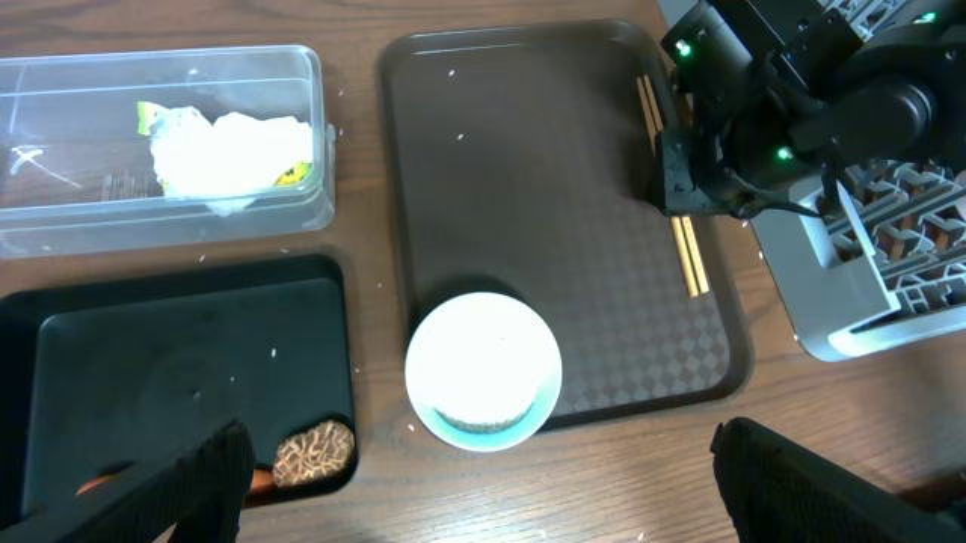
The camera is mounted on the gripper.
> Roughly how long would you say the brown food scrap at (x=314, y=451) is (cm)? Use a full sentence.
The span of the brown food scrap at (x=314, y=451) along its longest direction is 6.3 centimeters.
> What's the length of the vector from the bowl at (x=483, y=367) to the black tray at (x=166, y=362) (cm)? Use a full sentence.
The actual distance between the bowl at (x=483, y=367) and the black tray at (x=166, y=362) is close to 26.5 centimeters.
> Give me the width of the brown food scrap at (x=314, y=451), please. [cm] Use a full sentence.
Side to side, the width of the brown food scrap at (x=314, y=451) is about 3.9 centimeters.
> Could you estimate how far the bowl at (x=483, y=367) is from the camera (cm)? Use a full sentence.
From where the picture was taken, the bowl at (x=483, y=367) is about 41.2 centimeters away.
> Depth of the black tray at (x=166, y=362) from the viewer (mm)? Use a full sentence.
From the viewpoint of this photo, the black tray at (x=166, y=362) is 405 millimeters away.
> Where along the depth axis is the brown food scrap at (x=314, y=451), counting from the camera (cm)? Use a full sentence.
Seen from the camera, the brown food scrap at (x=314, y=451) lies at a depth of 37.4 centimeters.
